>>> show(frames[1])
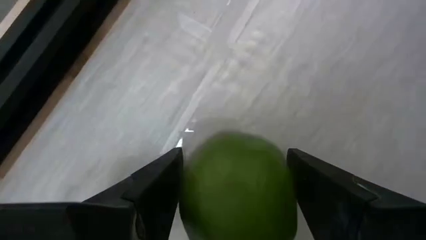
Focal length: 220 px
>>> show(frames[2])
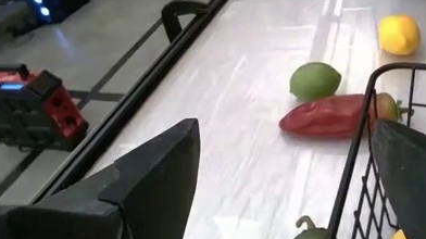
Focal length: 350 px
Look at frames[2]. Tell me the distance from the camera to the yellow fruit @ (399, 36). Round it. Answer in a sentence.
The distance from the camera to the yellow fruit @ (399, 36) is 45cm.
